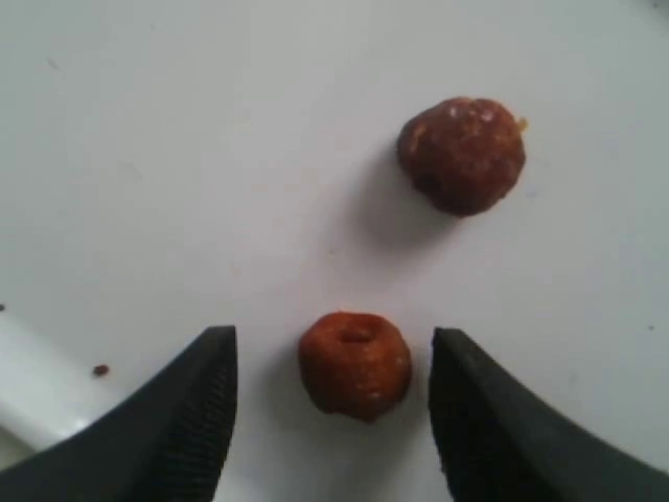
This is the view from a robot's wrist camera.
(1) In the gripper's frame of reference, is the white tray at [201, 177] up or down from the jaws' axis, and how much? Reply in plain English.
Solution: Go 38 mm up.
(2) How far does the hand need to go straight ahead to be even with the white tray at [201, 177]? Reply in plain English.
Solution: 27 mm in the pointing direction.
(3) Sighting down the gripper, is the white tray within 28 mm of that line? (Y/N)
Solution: N.
